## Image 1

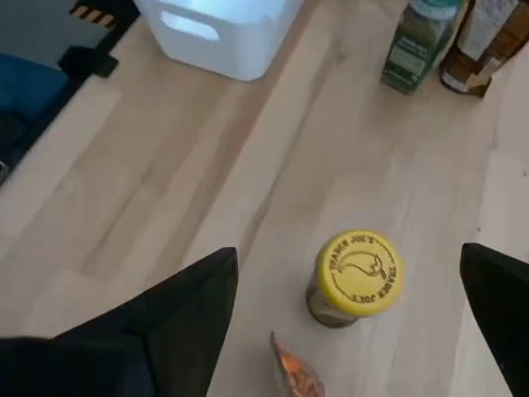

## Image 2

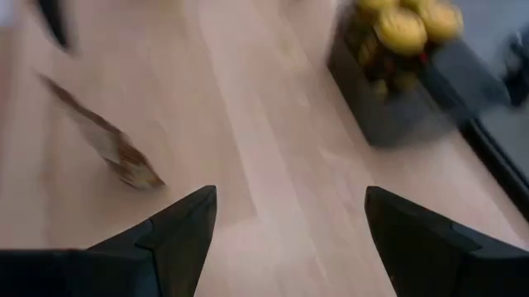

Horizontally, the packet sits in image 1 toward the right.
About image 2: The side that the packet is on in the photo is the left.
